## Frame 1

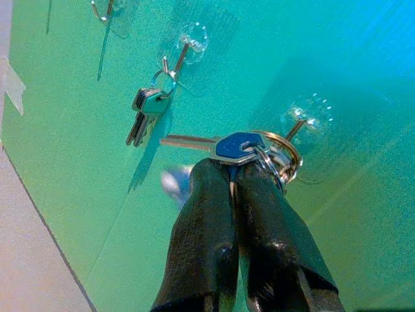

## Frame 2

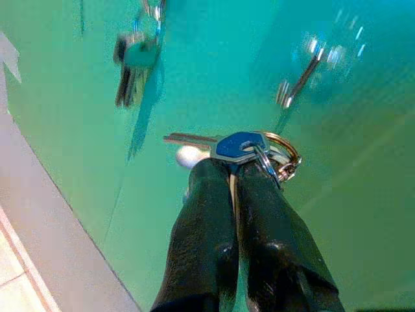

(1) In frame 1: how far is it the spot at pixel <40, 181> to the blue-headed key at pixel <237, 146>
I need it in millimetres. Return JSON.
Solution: {"estimate_mm": 363}
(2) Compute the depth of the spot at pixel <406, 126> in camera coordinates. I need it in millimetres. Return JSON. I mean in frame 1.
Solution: {"estimate_mm": 105}
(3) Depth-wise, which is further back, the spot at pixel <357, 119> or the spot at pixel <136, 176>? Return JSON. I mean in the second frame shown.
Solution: {"estimate": "spot at pixel <136, 176>"}
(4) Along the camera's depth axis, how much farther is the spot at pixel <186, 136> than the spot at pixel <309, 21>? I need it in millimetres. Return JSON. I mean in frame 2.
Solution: {"estimate_mm": 21}
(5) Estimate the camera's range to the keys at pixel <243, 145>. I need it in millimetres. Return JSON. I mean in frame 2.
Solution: {"estimate_mm": 100}
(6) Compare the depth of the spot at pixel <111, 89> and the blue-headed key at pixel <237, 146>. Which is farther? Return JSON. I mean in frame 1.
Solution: {"estimate": "spot at pixel <111, 89>"}
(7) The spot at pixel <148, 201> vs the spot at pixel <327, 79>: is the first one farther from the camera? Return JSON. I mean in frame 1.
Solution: {"estimate": true}
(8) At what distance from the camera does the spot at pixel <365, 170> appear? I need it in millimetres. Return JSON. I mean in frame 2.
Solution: {"estimate_mm": 98}
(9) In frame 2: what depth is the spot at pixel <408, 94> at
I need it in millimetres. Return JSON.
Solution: {"estimate_mm": 84}
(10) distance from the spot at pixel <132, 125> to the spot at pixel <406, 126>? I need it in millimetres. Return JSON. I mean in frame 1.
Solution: {"estimate_mm": 162}
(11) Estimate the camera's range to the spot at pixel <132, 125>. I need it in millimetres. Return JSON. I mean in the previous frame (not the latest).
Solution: {"estimate_mm": 193}
